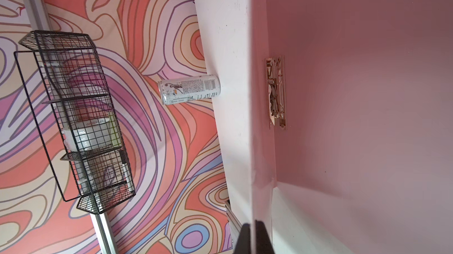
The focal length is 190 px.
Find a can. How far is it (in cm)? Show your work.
Pixel: (183, 89)
Opposite edges: (188, 77), (191, 100)
Size in the image = √((191 - 188)² + (100 - 77)²) = 23 px
True size ≈ 5.4 cm
Depth = focal length × true size / size in the image = 190 × 5.4 / 23 = 44.6 cm
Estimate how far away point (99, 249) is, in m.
0.556
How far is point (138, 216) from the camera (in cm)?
59.8
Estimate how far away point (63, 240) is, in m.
0.520
